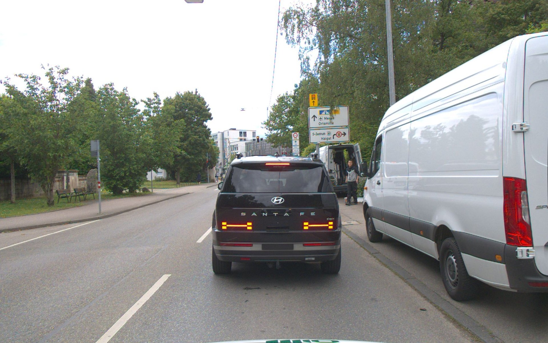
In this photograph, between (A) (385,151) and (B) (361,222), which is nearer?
(A) (385,151)

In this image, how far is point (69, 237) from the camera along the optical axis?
1231cm

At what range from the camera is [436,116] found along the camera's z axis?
591 cm

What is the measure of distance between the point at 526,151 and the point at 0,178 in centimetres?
3416

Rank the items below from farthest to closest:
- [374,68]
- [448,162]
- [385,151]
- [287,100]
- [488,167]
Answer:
[287,100] > [374,68] > [385,151] > [448,162] > [488,167]

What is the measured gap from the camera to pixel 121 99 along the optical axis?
31173 millimetres

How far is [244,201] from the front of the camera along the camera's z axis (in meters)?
5.97

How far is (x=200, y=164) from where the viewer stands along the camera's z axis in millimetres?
71297

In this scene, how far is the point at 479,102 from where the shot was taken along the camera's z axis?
4736mm

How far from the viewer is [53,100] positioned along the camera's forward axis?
848 inches

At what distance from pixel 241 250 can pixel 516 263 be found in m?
3.24

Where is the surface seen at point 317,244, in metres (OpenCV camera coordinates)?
(0.51, 0.95, 6.02)

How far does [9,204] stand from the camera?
25.7 metres

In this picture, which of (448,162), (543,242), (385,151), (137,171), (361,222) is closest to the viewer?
(543,242)

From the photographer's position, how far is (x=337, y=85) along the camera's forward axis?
2231 centimetres

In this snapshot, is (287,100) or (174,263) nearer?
(174,263)

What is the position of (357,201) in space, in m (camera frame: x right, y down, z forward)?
(3.26, 1.30, 19.01)

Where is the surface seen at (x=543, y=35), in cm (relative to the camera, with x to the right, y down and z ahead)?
(234, -112, 406)

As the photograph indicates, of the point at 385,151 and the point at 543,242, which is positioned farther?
the point at 385,151

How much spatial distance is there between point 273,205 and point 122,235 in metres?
7.35

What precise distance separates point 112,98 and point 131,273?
26064mm

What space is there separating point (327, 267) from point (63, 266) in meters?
4.55

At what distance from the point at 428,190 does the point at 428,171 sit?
0.24 meters
